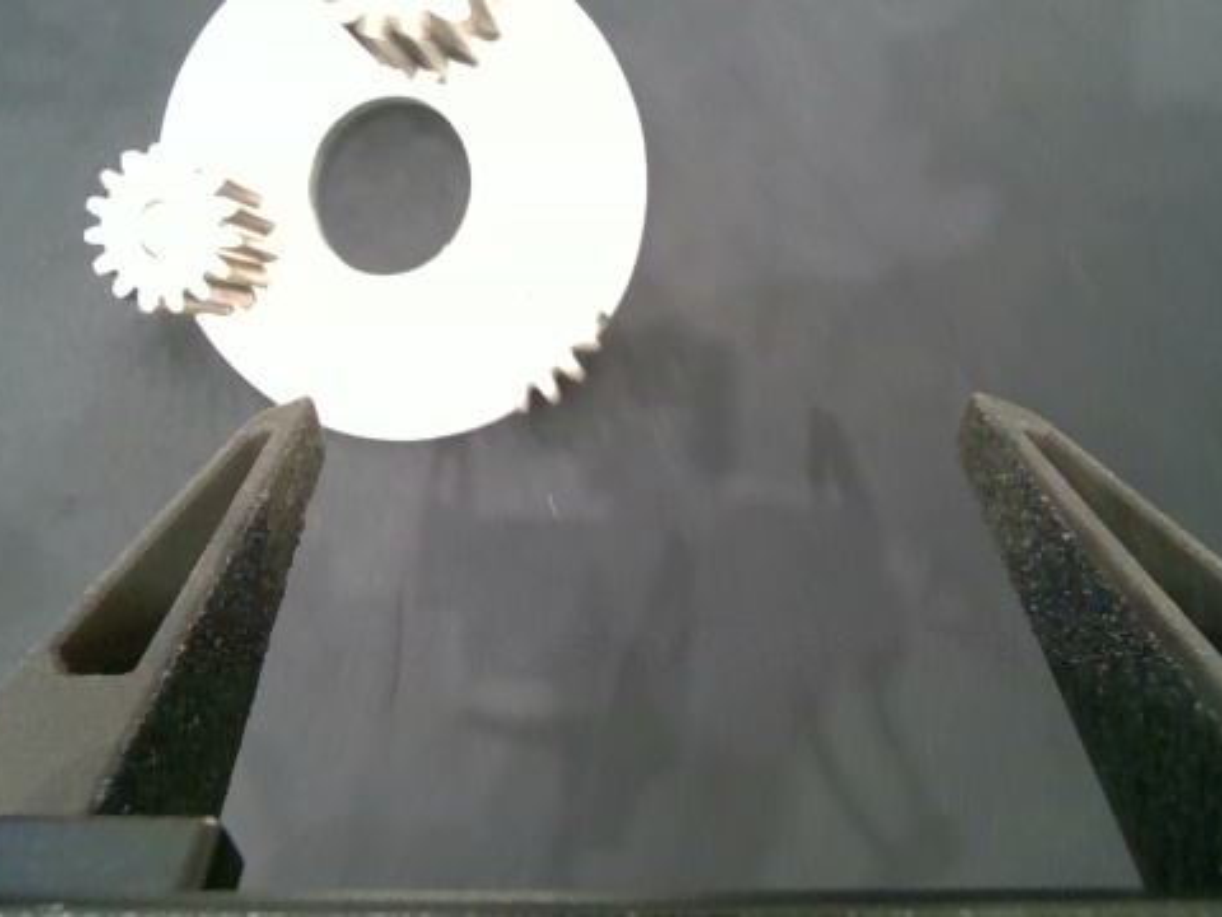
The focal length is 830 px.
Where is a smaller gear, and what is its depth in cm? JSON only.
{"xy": [182, 230], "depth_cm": 20.8}
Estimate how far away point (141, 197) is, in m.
0.21
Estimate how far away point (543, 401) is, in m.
0.24
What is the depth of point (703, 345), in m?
0.23
